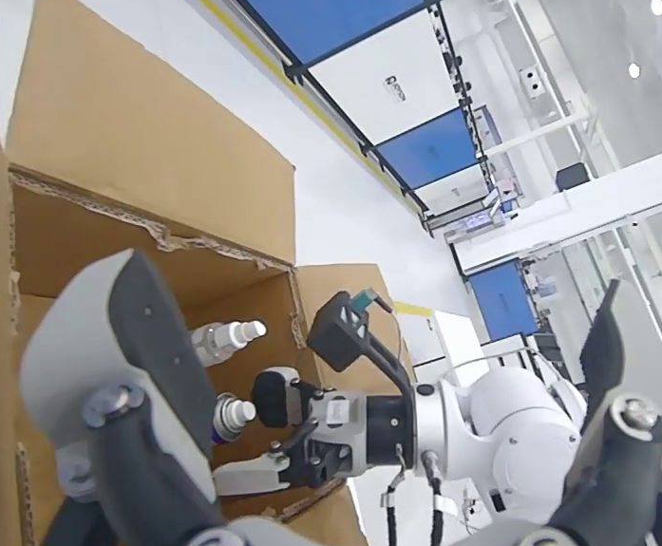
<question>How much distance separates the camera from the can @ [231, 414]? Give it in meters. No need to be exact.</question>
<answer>0.4 metres</answer>
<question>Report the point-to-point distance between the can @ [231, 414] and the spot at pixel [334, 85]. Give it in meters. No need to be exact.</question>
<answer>3.2 metres</answer>
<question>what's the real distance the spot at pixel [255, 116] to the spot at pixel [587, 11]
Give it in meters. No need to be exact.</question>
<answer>6.1 metres</answer>
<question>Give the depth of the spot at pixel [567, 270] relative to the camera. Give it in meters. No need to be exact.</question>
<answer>6.5 metres</answer>
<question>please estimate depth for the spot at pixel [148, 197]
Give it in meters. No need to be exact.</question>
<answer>0.3 metres</answer>
